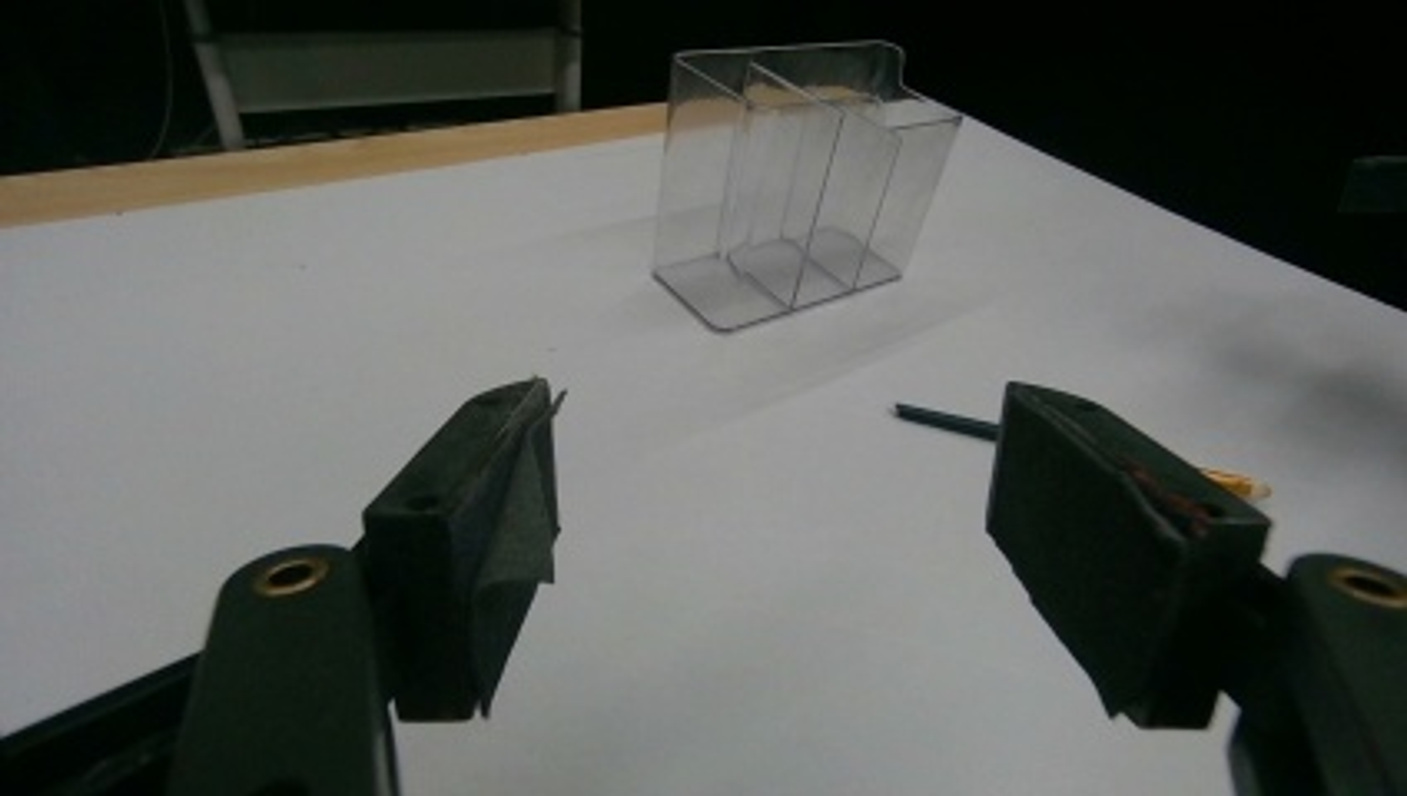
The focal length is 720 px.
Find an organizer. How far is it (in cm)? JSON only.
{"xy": [808, 144], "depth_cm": 27.6}
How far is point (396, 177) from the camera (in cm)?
38.7
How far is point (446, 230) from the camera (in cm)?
35.3
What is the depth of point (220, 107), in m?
1.352
